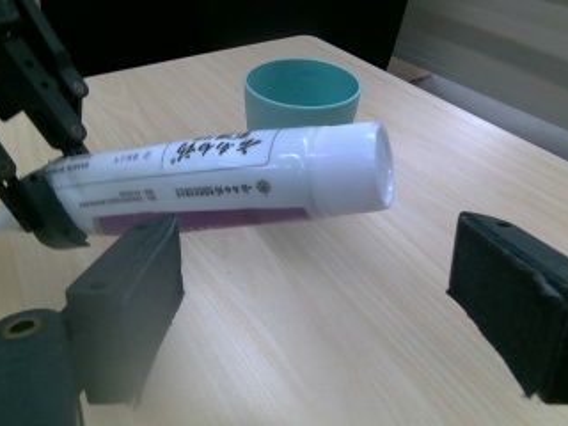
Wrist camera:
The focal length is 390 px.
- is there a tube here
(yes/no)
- yes
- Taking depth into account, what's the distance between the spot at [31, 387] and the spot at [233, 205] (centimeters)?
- 9.9 cm
